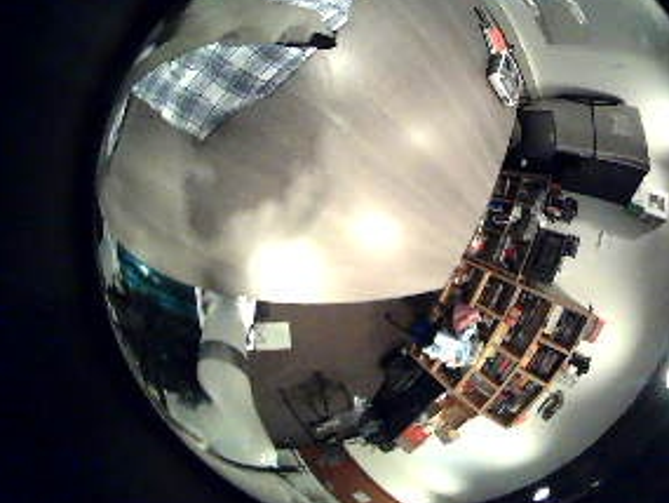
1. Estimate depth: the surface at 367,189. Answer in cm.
29.0 centimetres
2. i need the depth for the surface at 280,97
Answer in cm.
19.8 centimetres
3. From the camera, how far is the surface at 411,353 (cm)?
195.7 centimetres
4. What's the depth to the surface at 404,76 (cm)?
20.6 centimetres
